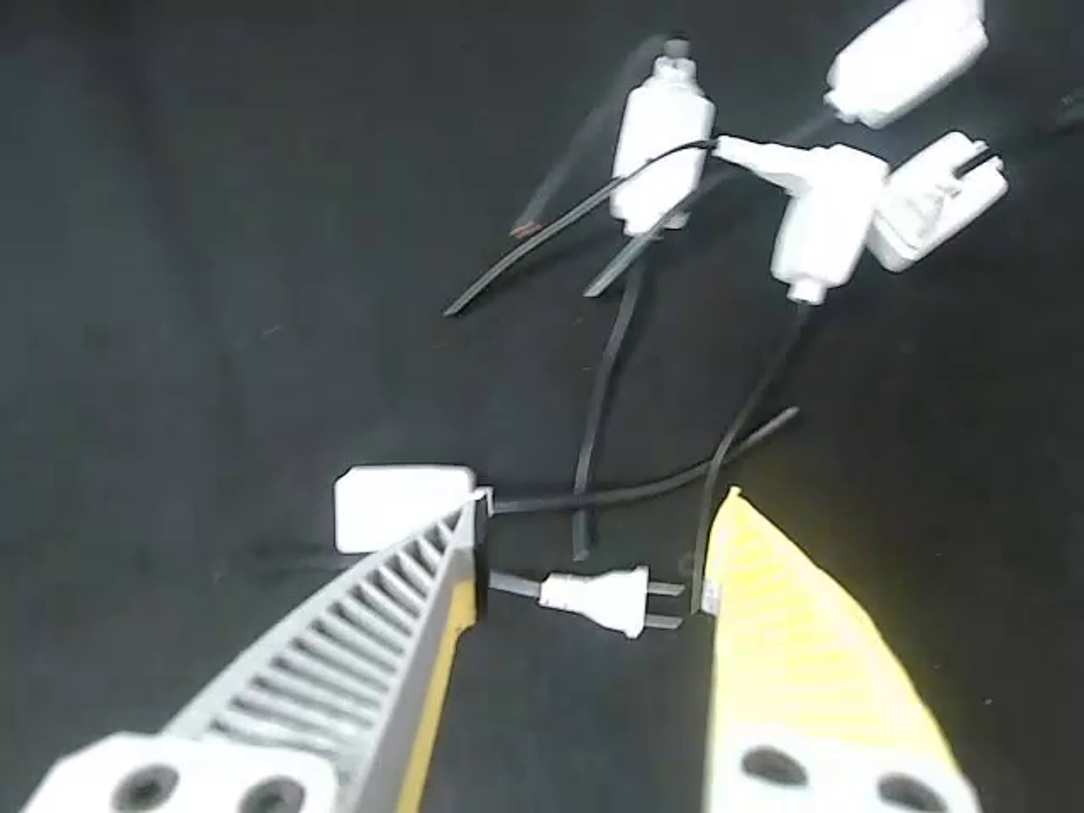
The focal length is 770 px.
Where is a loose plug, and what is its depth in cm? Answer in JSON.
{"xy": [593, 597], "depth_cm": 29.9}
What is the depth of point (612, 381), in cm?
31.7
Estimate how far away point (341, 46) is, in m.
0.341
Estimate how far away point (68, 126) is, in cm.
34.9
